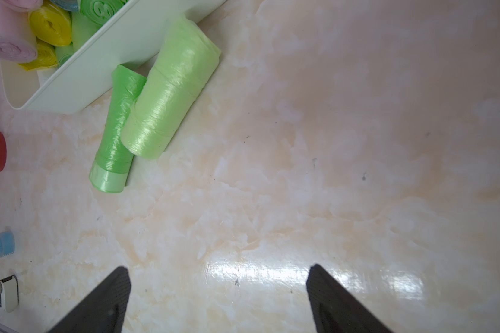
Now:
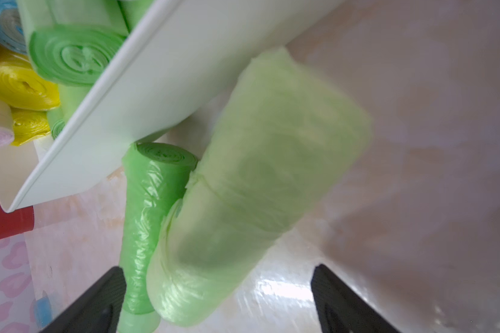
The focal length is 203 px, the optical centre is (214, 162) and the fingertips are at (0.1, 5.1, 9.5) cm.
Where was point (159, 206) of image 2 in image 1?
[131, 98]
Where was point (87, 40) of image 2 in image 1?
[107, 0]
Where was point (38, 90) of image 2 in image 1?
[57, 30]
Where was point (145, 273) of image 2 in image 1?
[120, 137]
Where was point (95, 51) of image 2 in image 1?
[109, 7]
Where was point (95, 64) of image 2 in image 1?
[107, 14]
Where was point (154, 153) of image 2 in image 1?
[131, 69]
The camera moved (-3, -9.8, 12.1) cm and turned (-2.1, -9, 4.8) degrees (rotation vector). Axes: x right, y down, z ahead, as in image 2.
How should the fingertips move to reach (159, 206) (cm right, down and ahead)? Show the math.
In image 1: (131, 98)
Lens distortion: small, but non-square pixels can throw off triangulation
Depth: about 12.3 cm
Right of the camera: about -3.3 cm
Down from the camera: about 2.5 cm
Offset = (right, down, depth) - fingertips = (-3.3, 2.5, 12.3) - (0.1, 5.1, 9.5) = (-3.4, -2.6, 2.8) cm
Between the fingers? no
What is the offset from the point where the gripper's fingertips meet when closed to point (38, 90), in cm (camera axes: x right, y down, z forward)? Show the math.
In image 1: (57, 30)
Lens distortion: small
Corrected for the turn = (57, 30) rotated by (2.1, 9, -4.8) degrees = (91, 45)
Disparity in x = 91 - 38 = 53 px
Pixels from centre = 91 - 214 = -123 px
Depth = (focal length * move right - pixels from centre * move ahead) / disparity = (203 * (-3) - (-123) * 12.1) / 53 = (-609 - (-1488.3)) / 53 = 879.3 / 53 = 16.6 cm
Right of the camera: about -14.4 cm
Down from the camera: about -5.5 cm
Offset = (right, down, depth) - fingertips = (-14.4, -5.5, 16.6) - (0.1, 5.1, 9.5) = (-14.5, -10.6, 7.1) cm
Between the fingers? no
